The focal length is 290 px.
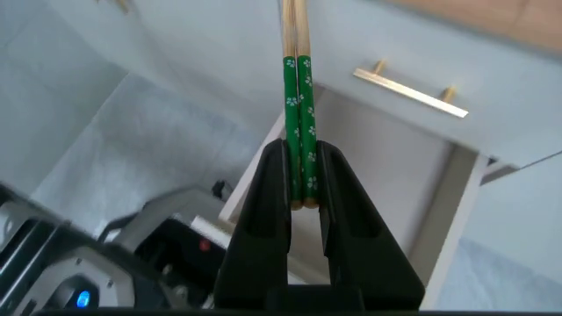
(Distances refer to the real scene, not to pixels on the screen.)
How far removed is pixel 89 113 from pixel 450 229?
4.183 feet

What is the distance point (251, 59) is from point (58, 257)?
44.4 cm

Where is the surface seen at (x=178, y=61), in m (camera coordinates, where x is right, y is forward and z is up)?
(-0.260, 0.750, 0.251)

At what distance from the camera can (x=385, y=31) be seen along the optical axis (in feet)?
1.13

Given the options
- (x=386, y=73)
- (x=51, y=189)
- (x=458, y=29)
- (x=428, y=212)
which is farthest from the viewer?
(x=51, y=189)

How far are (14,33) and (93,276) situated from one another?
2.834 feet

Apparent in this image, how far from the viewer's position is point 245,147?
1.06m

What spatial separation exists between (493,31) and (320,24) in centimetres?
19.6

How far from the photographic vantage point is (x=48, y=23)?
35.15 inches

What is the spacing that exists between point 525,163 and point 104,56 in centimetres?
123.9

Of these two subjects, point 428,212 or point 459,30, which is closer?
point 459,30

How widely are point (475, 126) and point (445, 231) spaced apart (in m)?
0.17

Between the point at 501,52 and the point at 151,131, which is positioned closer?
the point at 501,52

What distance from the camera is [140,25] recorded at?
0.67 m

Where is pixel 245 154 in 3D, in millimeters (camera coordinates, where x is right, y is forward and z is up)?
(-121, 1057, 12)

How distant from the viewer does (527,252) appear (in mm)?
755

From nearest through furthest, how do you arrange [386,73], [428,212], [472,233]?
[386,73], [428,212], [472,233]

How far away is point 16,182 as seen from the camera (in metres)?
1.04

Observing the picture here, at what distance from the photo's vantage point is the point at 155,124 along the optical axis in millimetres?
1144

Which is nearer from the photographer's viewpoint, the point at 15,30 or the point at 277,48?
the point at 277,48

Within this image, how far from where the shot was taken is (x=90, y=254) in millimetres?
401

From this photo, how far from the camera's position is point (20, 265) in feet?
1.25

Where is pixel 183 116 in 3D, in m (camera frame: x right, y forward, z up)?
(-0.377, 1.138, 0.162)
